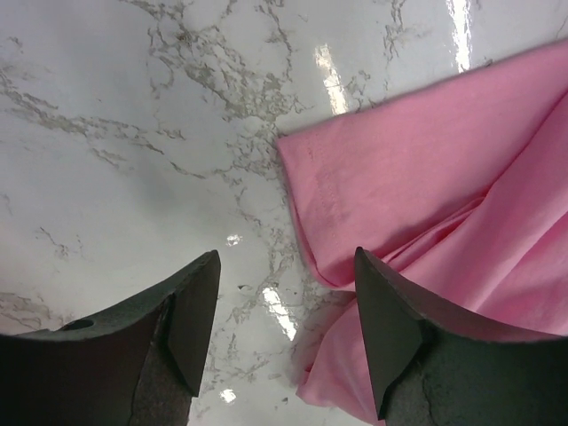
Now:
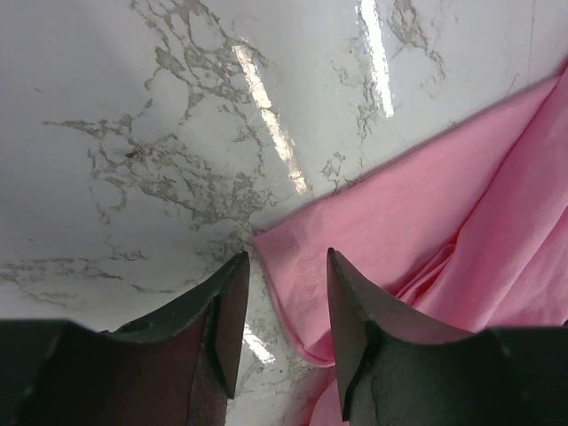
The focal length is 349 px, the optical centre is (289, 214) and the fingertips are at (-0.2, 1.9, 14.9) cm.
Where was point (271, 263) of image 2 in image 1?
[292, 171]
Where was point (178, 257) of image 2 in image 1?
[211, 145]
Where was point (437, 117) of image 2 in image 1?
[471, 51]
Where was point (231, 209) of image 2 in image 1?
[259, 108]
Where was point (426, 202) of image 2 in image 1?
[454, 142]
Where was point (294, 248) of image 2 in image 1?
[315, 160]
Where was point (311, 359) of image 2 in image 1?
[323, 282]
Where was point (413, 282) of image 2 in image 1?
[435, 226]
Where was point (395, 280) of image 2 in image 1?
[417, 221]
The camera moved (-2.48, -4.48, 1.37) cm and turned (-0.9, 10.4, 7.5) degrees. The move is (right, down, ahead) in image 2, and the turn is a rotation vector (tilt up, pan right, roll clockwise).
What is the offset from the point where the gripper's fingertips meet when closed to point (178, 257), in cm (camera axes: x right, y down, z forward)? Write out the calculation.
In image 1: (211, 145)
Lens distortion: small
Without the rotation = (211, 145) rotated by (0.9, -10.4, -7.5) degrees = (131, 151)
Parallax in y = 151 − 257 = -106 px
Pixels from centre = 151 − 214 = -63 px
Depth = (focal length × move down − pixels from centre × move ahead) ÷ parallax = (349 × (-4.48) − (-63) × 1.37) ÷ (-106) = (-1563.52 − (-86.31)) ÷ (-106) = -1477.21 ÷ (-106) = 13.9 cm
Right of the camera = (x − centre x) × depth ÷ focal length = (178 − 289) × 13.9 ÷ 349 = -4.4 cm
Down from the camera = (y − centre y) × depth ÷ focal length = (257 − 214) × 13.9 ÷ 349 = 1.7 cm
From the fingertips = (right, down, depth) − fingertips = (-4.4, 1.7, 13.9) − (-0.2, 1.9, 14.9) = (-4.2, -0.2, -1.0) cm
Would closing now pinch that exact spot? maybe
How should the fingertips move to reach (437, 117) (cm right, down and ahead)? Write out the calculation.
In image 1: (471, 51)
Lens distortion: small
Without the rotation = (471, 51) rotated by (0.9, -10.4, -7.5) degrees = (377, 38)
Parallax in y = 38 − 117 = -79 px
Pixels from centre = 38 − 214 = -176 px
Depth = (focal length × move down − pixels from centre × move ahead) ÷ parallax = (349 × (-4.48) − (-176) × 1.37) ÷ (-79) = (-1563.52 − (-241.12)) ÷ (-79) = -1322.4 ÷ (-79) = 16.7 cm
Right of the camera = (x − centre x) × depth ÷ focal length = (437 − 289) × 16.7 ÷ 349 = 7.1 cm
Down from the camera = (y − centre y) × depth ÷ focal length = (117 − 214) × 16.7 ÷ 349 = -4.6 cm
From the fingertips = (right, down, depth) − fingertips = (7.1, -4.6, 16.7) − (-0.2, 1.9, 14.9) = (7.3, -6.5, 1.8) cm
Would closing now pinch that exact spot? no
